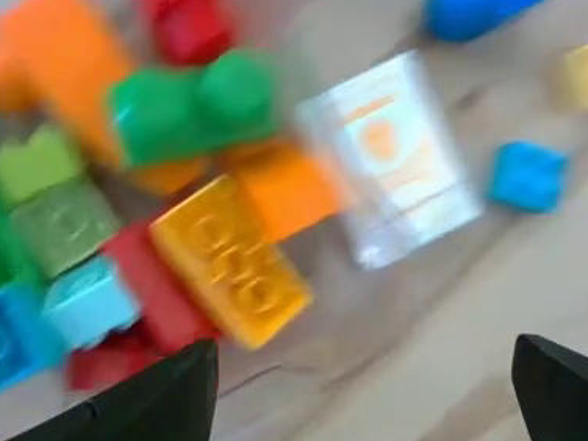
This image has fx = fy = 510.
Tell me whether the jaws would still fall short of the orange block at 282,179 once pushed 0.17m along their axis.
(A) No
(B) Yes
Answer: A
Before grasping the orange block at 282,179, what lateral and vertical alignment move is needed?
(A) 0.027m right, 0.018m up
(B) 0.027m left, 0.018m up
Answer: B
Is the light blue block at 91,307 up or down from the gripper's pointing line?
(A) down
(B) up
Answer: A
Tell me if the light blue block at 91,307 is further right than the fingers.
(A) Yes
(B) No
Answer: B
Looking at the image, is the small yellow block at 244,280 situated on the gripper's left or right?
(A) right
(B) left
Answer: B
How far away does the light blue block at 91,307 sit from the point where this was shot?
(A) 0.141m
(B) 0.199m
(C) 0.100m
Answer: B
